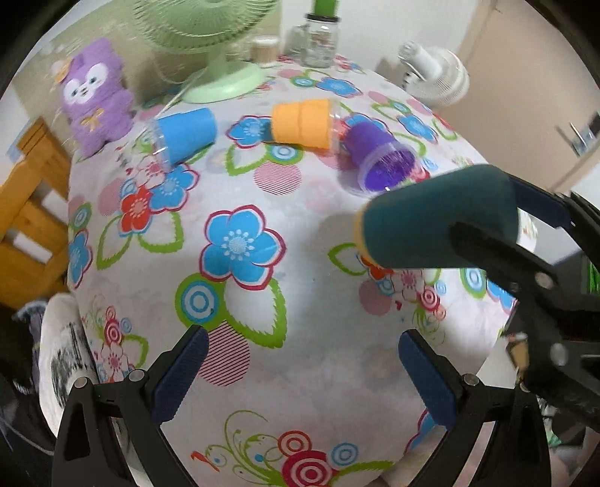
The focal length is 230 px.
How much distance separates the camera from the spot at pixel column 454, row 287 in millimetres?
227 millimeters
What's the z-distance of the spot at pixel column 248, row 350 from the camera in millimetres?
190 millimeters
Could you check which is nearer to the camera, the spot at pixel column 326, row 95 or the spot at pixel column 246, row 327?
the spot at pixel column 246, row 327
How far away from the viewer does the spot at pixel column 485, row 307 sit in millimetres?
222 millimeters
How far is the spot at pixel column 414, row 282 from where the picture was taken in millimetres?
225 millimeters
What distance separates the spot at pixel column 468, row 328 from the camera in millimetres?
211 millimeters
